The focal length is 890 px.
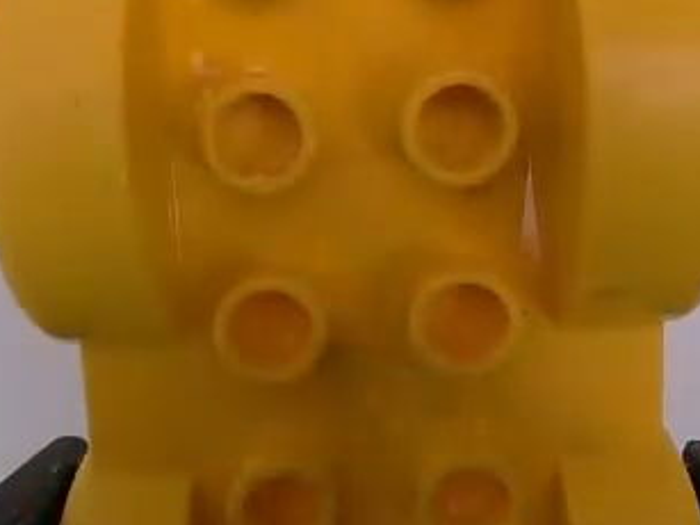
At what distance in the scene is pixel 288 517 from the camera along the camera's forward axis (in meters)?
0.08

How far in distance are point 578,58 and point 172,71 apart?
1.31 inches

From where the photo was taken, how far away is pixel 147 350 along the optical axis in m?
0.08

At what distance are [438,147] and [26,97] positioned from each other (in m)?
0.03

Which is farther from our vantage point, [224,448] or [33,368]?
[33,368]

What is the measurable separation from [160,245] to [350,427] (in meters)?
0.02

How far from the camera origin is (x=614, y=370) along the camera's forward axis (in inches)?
3.12

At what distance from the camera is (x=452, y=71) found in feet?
0.23

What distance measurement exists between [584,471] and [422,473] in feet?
0.05

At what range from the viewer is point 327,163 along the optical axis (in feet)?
0.25

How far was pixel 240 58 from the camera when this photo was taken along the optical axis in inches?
2.91

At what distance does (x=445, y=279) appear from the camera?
7.3cm

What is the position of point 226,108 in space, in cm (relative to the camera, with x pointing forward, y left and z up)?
(7.3, 1.0, 1.3)

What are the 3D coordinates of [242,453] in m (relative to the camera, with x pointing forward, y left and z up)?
(0.081, 0.009, -0.017)

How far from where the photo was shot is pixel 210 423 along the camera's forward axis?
0.263 ft

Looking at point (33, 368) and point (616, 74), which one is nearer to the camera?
point (616, 74)

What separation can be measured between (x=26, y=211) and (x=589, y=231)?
1.66 inches

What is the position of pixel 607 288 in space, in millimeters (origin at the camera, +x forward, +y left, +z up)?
(71, -20, -2)

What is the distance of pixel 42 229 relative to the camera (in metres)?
0.07

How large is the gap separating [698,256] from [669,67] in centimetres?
1.5

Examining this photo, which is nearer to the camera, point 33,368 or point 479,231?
point 479,231
